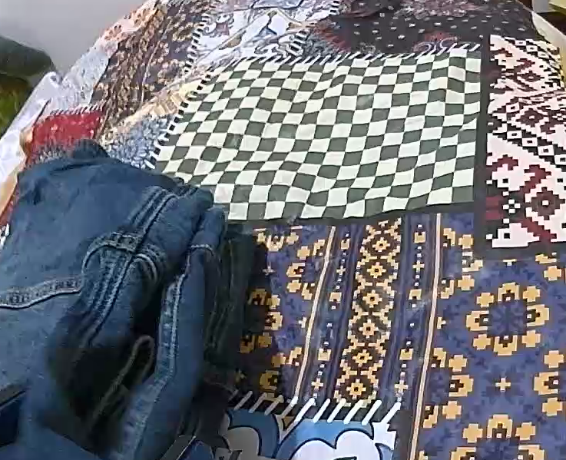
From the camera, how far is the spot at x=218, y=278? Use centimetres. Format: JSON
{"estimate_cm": 26}
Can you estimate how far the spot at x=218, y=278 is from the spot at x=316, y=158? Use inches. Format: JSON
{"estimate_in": 6}
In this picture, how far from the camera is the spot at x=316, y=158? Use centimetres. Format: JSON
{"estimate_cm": 37}
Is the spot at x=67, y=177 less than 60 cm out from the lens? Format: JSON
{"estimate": true}
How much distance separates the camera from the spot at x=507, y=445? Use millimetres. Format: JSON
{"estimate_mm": 171}
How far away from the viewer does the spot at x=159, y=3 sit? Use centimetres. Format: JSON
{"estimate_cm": 74}
